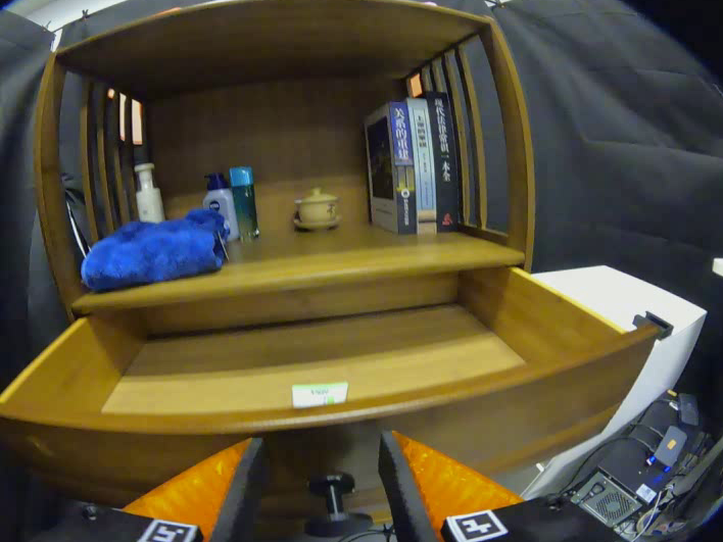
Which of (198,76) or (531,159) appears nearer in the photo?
(531,159)

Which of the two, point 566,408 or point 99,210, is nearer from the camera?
point 566,408

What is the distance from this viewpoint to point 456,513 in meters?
0.07

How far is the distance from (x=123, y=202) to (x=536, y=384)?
0.63m

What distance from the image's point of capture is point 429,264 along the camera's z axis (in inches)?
15.01

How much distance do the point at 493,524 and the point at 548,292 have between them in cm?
31.7

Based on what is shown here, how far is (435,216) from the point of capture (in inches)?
22.36

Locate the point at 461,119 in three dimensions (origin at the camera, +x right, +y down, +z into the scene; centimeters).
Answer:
(18.1, -30.7, 51.6)

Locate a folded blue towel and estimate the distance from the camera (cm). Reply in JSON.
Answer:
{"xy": [153, 251], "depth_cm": 33.6}

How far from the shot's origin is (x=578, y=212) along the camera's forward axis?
1.28 m

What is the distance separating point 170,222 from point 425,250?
14.77 inches

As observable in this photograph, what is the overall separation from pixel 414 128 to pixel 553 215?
1.16m

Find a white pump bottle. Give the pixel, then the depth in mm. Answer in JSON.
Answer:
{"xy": [150, 193], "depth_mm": 509}

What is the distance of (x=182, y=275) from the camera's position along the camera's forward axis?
35.3 cm

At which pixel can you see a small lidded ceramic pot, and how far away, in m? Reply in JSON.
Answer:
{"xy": [317, 208], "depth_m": 0.619}

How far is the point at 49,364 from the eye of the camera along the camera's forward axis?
0.20 m

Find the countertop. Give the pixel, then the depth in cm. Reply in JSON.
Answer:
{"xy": [372, 260], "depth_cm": 40.2}

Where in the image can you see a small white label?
(320, 393)

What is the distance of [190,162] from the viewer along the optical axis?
60.3cm

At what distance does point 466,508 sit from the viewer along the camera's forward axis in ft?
0.24

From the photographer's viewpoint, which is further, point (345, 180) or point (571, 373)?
point (345, 180)

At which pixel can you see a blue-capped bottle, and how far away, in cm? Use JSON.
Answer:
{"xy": [221, 202], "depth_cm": 57.0}

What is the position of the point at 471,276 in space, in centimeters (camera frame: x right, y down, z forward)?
(16.5, 0.6, 48.5)
